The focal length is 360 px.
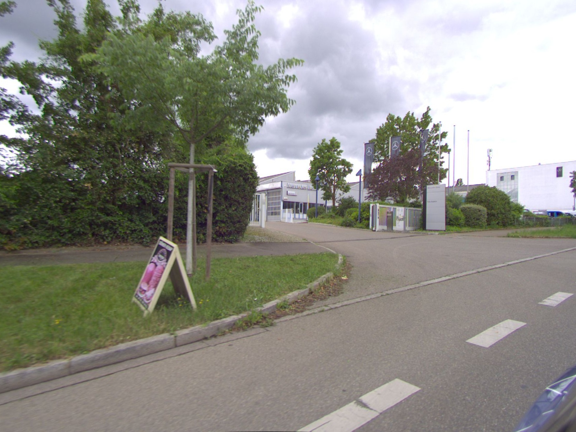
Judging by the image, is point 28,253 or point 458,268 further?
point 458,268

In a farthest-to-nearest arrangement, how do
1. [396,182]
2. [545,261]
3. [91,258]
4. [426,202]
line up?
[396,182] → [426,202] → [545,261] → [91,258]

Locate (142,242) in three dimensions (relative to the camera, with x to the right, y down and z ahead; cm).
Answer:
(-434, 77, 1043)

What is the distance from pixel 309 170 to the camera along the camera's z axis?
33.6m

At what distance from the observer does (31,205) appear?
8801mm

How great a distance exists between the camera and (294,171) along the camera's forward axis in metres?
63.3

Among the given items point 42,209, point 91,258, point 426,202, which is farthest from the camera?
point 426,202

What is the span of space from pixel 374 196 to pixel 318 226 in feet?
20.3

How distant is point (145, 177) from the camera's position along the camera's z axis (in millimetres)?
10212

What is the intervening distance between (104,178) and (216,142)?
4.29 metres

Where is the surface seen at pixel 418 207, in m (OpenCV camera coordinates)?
(9.93, -0.59, 27.85)

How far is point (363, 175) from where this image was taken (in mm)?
29361

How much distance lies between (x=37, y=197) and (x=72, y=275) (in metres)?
4.78

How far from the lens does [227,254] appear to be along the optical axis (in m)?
9.76

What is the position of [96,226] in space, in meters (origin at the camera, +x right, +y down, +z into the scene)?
(-5.40, 0.29, 9.85)

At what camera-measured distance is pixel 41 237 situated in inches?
344

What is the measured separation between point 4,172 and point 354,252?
1093 cm

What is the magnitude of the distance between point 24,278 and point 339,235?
1541cm

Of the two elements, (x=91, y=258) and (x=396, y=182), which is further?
(x=396, y=182)

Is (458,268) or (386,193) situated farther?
(386,193)

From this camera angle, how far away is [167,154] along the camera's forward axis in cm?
1107

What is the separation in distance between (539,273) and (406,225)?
15350mm

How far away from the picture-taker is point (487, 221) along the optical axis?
2775 cm
